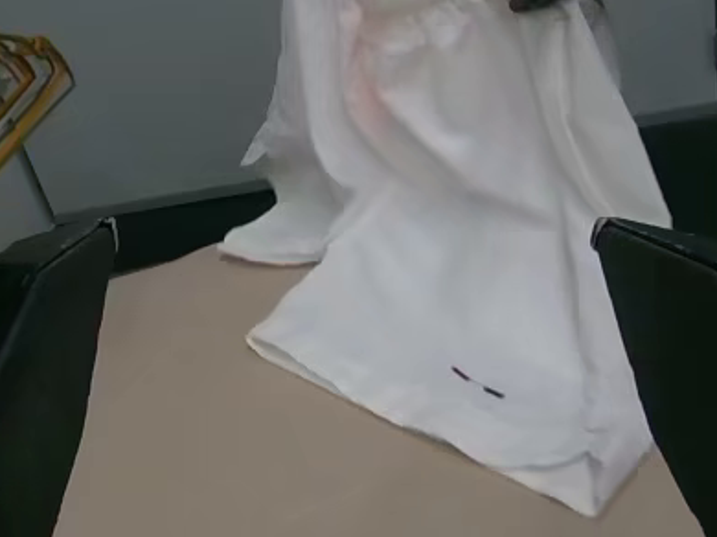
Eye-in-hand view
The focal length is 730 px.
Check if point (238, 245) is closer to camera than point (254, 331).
nope
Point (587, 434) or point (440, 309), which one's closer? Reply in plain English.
The closer one is point (587, 434).
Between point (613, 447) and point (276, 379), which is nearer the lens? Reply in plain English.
Point (613, 447).
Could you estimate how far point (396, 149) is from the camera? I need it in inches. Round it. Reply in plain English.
About 21 inches.
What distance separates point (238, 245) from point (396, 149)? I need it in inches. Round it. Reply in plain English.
I get 7 inches.
